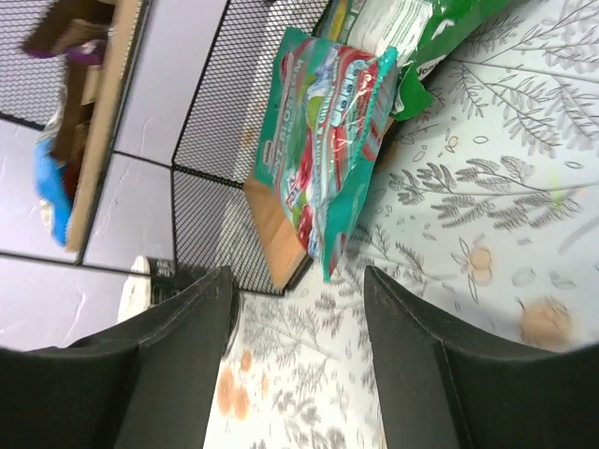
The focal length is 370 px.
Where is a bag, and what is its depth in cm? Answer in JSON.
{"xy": [331, 89], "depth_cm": 21.6}
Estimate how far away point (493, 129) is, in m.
0.182
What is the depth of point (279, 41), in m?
0.450
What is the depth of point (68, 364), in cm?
4.6
